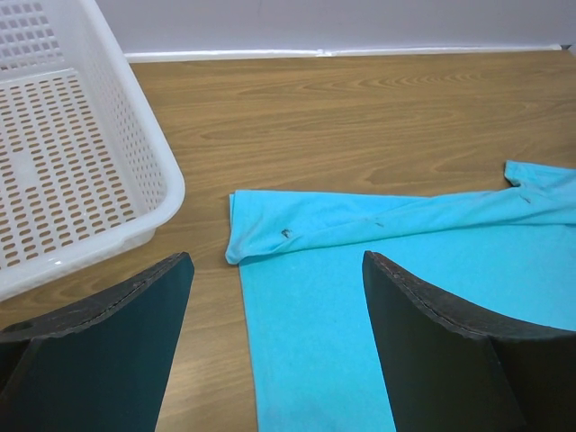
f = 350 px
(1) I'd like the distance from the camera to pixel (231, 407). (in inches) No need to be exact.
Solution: 12 in.
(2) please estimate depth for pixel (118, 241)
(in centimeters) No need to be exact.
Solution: 26 cm.
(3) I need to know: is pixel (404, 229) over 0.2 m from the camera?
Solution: Yes.
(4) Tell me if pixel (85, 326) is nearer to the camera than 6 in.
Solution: Yes.
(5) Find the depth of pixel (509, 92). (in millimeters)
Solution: 603 mm.
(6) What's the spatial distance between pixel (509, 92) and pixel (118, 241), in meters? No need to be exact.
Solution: 0.66 m.
